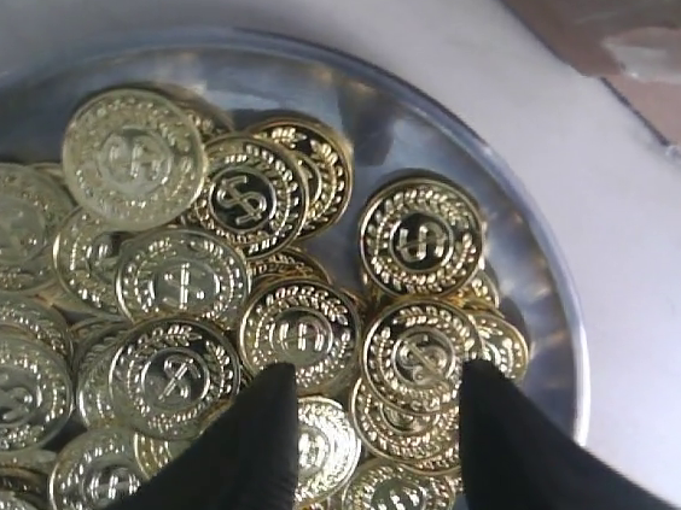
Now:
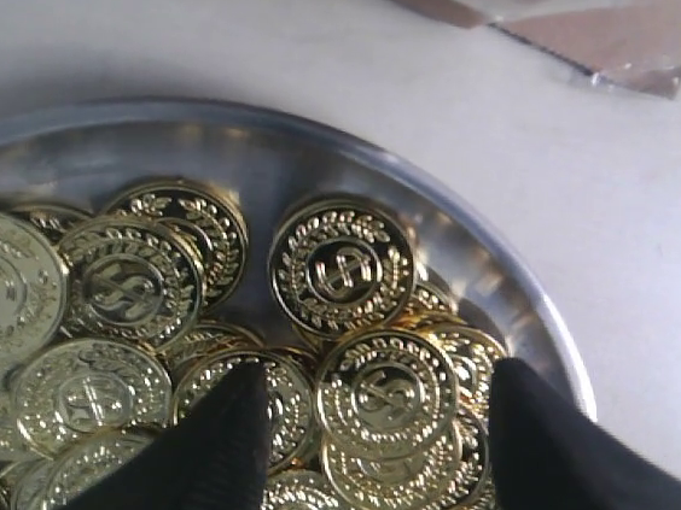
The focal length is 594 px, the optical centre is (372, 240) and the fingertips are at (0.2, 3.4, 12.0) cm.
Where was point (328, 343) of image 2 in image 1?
[388, 298]
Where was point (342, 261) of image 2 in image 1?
[423, 232]
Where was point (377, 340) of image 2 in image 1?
[430, 308]
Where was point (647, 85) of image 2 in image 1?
out of view
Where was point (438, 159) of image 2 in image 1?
[522, 173]
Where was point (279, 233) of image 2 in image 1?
[380, 193]
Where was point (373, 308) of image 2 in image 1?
[435, 280]
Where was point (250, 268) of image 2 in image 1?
[345, 215]
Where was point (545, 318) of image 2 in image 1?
[574, 340]
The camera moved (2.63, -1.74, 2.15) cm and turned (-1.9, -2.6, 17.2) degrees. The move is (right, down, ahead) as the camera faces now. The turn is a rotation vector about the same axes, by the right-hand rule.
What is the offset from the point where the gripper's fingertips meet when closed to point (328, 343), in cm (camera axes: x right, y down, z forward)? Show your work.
Same point in image 1: (388, 298)
Lens distortion: small
Without the rotation = (388, 298) rotated by (1.9, 2.6, -17.2) degrees = (428, 267)
Disparity in x = 428 − 328 = 100 px
Pixels from centre = 428 − 372 = 56 px
Depth = (focal length × move right − pixels from centre × move ahead) / disparity = (594 × 2.63 − 56 × 2.15) / 100 = (1562.22 − 120.4) / 100 = 1441.82 / 100 = 14.4 cm
Right of the camera = (x − centre x) × depth / focal length = (328 − 372) × 14.4 / 594 = -1.1 cm
Down from the camera = (y − centre y) × depth / focal length = (343 − 240) × 14.4 / 594 = 2.5 cm
Offset = (right, down, depth) − fingertips = (-1.1, 2.5, 14.4) − (0.2, 3.4, 12.0) = (-1.3, -0.9, 2.4) cm
Between the fingers? no
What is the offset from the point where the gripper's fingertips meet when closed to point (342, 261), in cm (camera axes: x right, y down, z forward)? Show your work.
Same point in image 1: (423, 232)
Lens distortion: small
Without the rotation = (423, 232) rotated by (1.9, 2.6, -17.2) degrees = (442, 194)
Disparity in x = 442 − 342 = 100 px
Pixels from centre = 442 − 372 = 70 px
Depth = (focal length × move right − pixels from centre × move ahead) / disparity = (594 × 2.63 − 70 × 2.15) / 100 = (1562.22 − 150.5) / 100 = 1411.72 / 100 = 14.1 cm
Right of the camera = (x − centre x) × depth / focal length = (342 − 372) × 14.1 / 594 = -0.7 cm
Down from the camera = (y − centre y) × depth / focal length = (261 − 240) × 14.1 / 594 = 0.5 cm
Offset = (right, down, depth) − fingertips = (-0.7, 0.5, 14.1) − (0.2, 3.4, 12.0) = (-0.9, -2.9, 2.1) cm
Between the fingers? no
